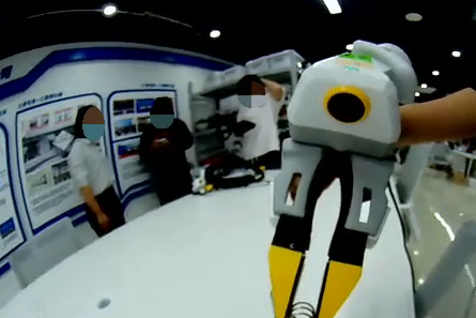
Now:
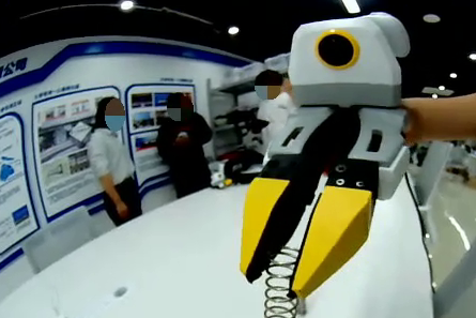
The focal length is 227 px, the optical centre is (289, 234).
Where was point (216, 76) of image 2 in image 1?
[197, 80]
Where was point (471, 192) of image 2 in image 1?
[455, 187]
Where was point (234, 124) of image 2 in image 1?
[216, 129]
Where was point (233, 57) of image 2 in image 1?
[214, 60]
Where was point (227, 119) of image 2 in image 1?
[208, 123]
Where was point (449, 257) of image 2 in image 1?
[434, 251]
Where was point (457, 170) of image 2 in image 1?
[440, 166]
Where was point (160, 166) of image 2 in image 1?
[143, 174]
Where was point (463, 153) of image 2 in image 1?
[446, 150]
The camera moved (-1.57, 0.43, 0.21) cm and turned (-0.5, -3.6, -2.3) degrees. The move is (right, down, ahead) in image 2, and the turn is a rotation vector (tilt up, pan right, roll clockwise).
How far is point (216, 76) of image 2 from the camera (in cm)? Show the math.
Same point in image 1: (197, 80)
Lens distortion: too large to triangulate
Estimated depth ≈ 237.6 cm
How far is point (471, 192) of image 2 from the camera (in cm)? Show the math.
Same point in image 1: (455, 187)
Lens distortion: too large to triangulate
Estimated depth ≈ 316.0 cm
